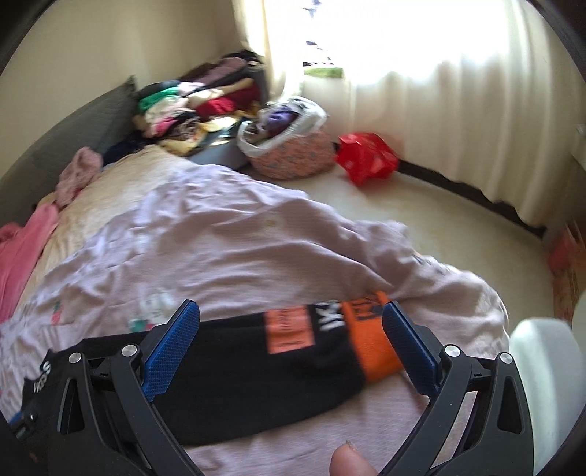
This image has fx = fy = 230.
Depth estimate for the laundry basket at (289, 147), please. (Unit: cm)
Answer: approximately 122.6 centimeters
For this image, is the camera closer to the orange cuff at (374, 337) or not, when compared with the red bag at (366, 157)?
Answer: yes
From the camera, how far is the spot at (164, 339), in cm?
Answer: approximately 7.5 centimeters
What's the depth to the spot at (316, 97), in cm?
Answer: approximately 131.3 centimeters
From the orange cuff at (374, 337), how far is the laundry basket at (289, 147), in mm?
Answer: approximately 1228 millimeters
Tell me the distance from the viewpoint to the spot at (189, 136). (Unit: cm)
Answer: approximately 123.2 centimeters
